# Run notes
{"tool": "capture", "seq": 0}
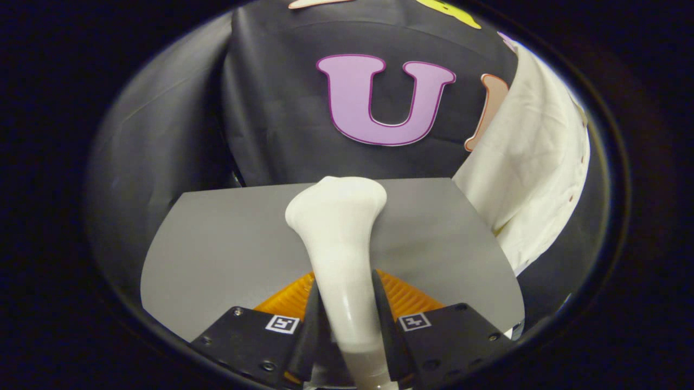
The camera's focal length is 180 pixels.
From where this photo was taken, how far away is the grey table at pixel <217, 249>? 7 inches
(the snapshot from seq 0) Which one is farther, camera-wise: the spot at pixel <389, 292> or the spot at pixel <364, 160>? the spot at pixel <364, 160>
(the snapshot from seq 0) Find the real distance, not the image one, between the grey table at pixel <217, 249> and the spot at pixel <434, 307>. 9 inches
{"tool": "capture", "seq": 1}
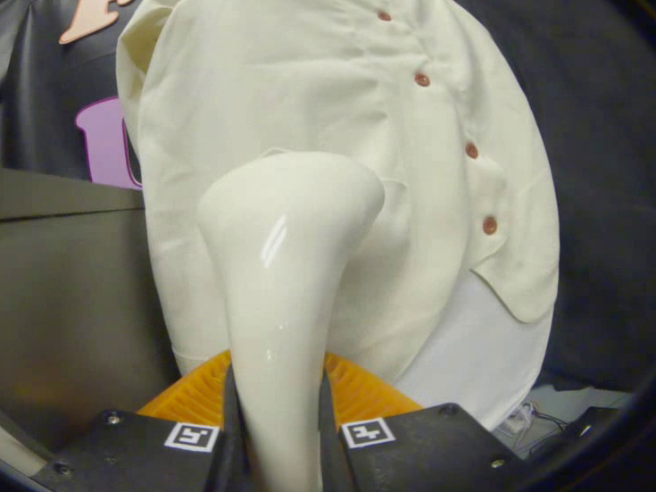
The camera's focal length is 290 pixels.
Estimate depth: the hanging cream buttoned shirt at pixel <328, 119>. 7 inches
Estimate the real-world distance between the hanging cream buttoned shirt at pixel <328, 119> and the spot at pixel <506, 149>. 8 inches
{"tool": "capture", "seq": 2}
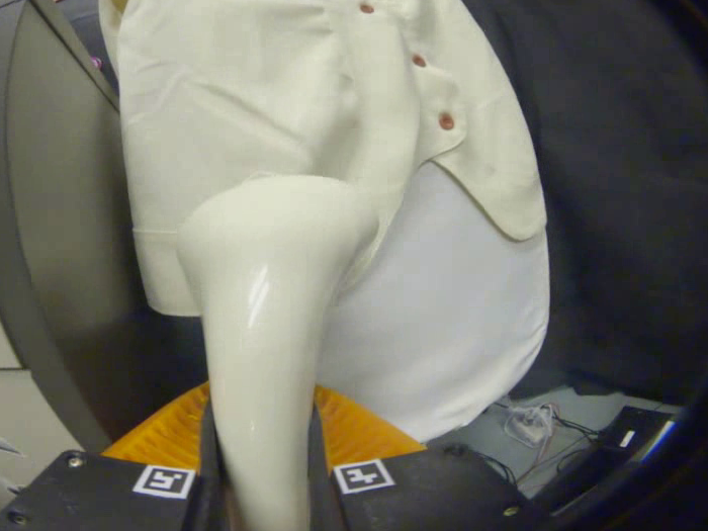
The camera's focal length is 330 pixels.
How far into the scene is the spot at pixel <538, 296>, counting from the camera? 13 inches
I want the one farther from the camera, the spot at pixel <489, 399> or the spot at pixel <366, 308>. the spot at pixel <489, 399>
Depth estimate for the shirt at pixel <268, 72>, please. 8 inches
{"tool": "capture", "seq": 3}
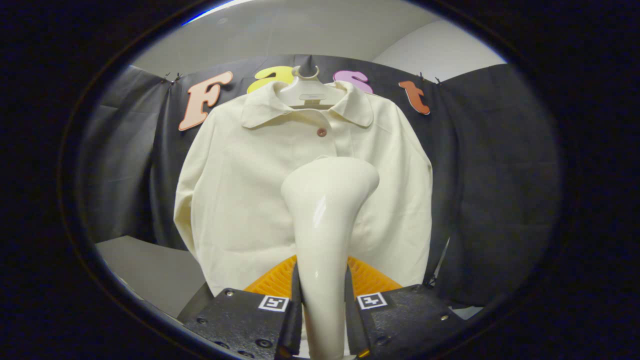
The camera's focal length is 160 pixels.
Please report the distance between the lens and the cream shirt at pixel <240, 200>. 8 inches
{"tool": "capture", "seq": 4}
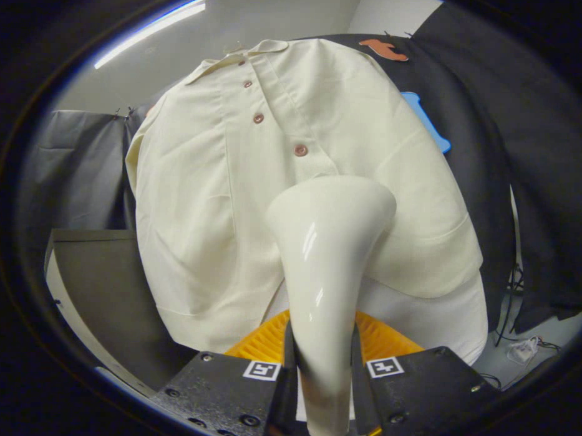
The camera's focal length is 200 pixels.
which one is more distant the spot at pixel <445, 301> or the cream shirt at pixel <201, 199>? the cream shirt at pixel <201, 199>
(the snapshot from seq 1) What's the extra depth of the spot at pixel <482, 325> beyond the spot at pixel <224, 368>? 4 inches
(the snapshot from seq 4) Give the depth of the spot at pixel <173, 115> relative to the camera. 10 inches
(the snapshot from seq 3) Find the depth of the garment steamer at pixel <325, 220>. 4 inches
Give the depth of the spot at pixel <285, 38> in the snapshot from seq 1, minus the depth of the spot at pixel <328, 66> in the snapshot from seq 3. -16 inches
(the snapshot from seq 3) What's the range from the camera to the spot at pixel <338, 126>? 9 inches
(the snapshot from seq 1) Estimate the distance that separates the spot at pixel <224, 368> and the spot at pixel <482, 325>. 8 inches
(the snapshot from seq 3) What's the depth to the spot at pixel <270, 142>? 9 inches
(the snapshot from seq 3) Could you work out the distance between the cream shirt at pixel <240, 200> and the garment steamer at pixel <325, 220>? 6 inches
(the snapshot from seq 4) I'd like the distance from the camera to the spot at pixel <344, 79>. 8 inches
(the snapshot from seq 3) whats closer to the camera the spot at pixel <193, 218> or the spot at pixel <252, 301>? the spot at pixel <252, 301>
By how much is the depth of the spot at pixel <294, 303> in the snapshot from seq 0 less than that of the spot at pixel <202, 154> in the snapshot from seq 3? 4 inches
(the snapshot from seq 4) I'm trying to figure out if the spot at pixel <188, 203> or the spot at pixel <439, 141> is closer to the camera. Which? the spot at pixel <188, 203>
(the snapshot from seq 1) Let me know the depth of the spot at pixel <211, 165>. 6 inches
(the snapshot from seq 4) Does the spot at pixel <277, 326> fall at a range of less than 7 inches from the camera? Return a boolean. true
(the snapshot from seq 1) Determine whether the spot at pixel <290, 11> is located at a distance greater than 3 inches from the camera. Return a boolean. true
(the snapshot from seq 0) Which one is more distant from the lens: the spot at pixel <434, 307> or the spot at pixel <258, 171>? the spot at pixel <258, 171>
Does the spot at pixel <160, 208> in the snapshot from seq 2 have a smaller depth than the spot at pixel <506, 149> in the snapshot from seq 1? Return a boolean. true
